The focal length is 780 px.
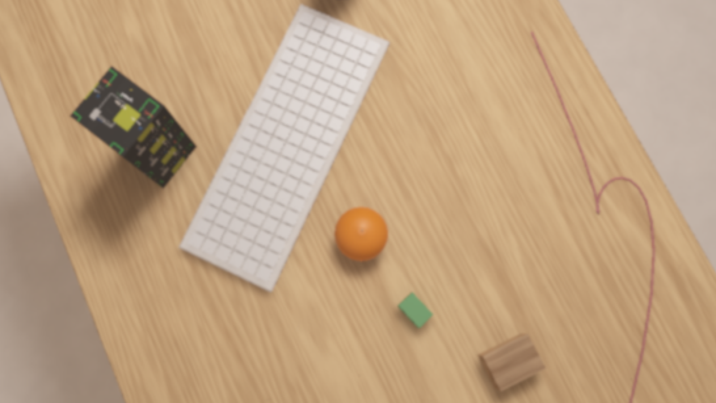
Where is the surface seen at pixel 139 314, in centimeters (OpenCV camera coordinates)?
(-27.4, 14.1, 96.7)

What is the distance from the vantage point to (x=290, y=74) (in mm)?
1002

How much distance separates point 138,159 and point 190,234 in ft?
0.517

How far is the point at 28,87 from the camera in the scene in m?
1.008

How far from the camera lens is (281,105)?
0.995 metres

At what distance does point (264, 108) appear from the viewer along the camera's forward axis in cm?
99.4

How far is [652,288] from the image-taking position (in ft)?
3.235

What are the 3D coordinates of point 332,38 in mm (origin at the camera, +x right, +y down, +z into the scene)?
(-34, -213, 1011)

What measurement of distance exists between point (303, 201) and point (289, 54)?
0.641ft

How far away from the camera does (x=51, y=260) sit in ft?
6.121

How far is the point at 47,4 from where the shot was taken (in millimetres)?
1026

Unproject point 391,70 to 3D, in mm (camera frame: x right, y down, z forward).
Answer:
(43, -173, 1024)

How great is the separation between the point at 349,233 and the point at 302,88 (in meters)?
0.205

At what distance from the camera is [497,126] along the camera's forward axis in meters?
1.016

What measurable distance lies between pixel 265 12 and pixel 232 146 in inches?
7.59

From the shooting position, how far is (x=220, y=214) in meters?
0.971
